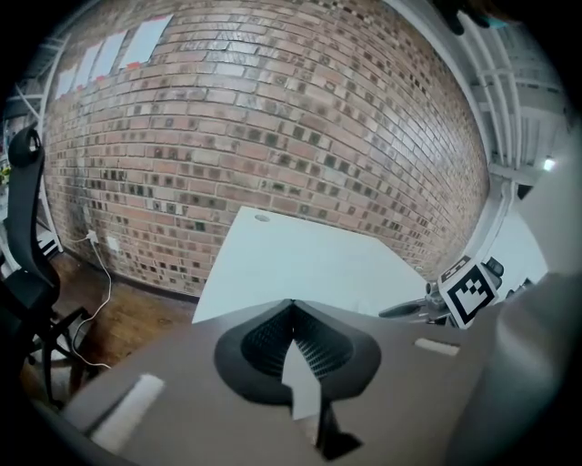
1. What is the distance between the camera and pixel 169,230?
544 millimetres.
2. Estimate the camera's range to pixel 276,115.
423 millimetres.
3. Say which is nearer to the lens: pixel 353,302 or pixel 391,141.
Pixel 353,302.
4. What's the distance to pixel 212,177 from the camera position?
487 millimetres.
